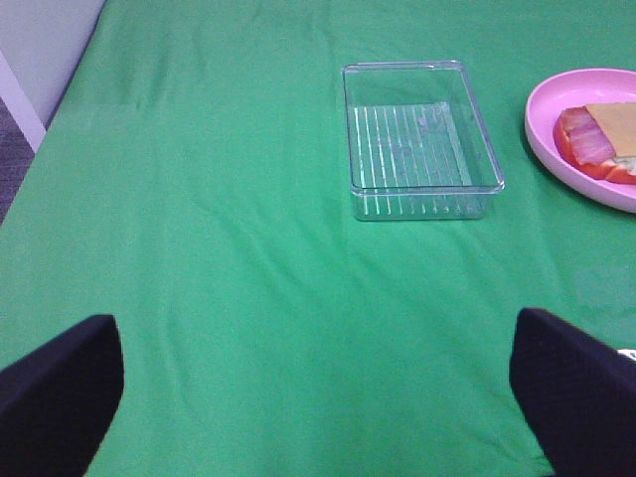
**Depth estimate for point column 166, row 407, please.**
35.3cm.

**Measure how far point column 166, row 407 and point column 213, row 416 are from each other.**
3.5cm.

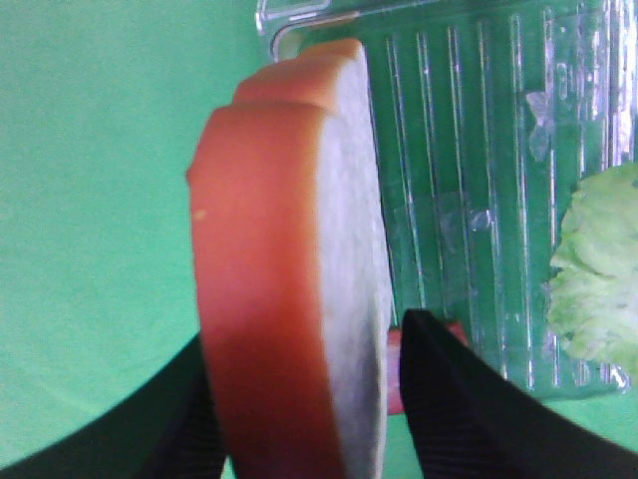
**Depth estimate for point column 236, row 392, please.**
7.2cm.

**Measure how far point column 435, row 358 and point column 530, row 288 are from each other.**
13.6cm.

